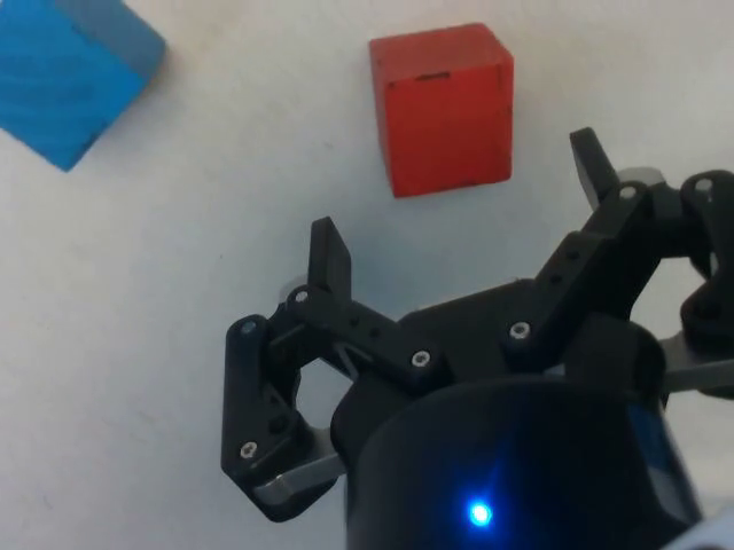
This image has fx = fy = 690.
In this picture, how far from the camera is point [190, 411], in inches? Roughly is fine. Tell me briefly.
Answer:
From where the picture was taken, point [190, 411] is about 16 inches away.
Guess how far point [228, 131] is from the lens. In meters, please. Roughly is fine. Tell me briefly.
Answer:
Point [228, 131] appears at a camera distance of 0.31 meters.
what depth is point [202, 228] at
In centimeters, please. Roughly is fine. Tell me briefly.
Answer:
Point [202, 228] is at a depth of 34 centimeters.
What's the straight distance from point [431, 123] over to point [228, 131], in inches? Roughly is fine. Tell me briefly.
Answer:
The 3D distance between point [431, 123] and point [228, 131] comes to 4 inches.
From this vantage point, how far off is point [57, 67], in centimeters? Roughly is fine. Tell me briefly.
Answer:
In this image, the depth of point [57, 67] is roughly 24 centimeters.
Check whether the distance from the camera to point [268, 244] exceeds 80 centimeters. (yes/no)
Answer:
No
